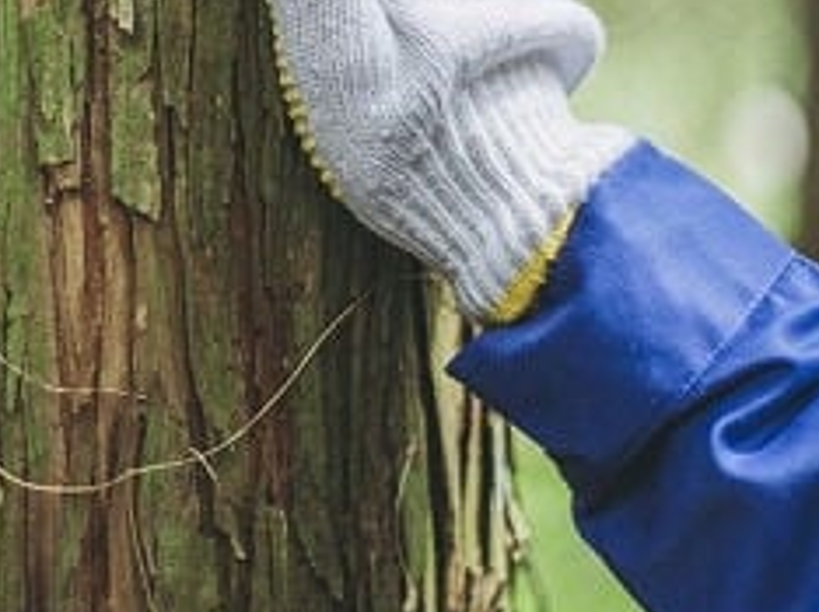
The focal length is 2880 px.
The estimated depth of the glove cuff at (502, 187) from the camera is 76.8 cm.
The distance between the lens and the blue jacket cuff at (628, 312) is 75.3 cm.
